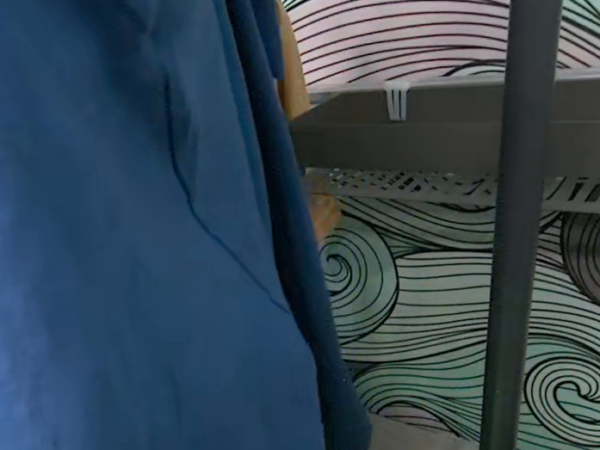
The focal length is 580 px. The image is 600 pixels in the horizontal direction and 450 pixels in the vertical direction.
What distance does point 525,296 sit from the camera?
36.5 cm

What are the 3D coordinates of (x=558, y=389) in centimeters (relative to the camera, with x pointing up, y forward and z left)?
(-17.1, 68.1, -27.0)

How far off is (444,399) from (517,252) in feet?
1.47

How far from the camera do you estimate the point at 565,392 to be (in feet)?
2.23

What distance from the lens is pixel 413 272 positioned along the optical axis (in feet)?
2.40

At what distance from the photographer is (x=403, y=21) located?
64.7cm

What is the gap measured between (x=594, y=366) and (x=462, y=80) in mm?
303

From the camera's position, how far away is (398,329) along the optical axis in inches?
30.14

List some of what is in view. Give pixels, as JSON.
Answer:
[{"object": "navy sleeve", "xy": [138, 354]}]

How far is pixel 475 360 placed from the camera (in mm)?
724

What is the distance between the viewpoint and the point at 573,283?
643mm

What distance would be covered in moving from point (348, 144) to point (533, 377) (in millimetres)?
347

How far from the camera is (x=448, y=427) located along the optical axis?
765 mm

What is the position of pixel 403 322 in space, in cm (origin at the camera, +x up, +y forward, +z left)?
(-11.8, 75.9, -12.2)
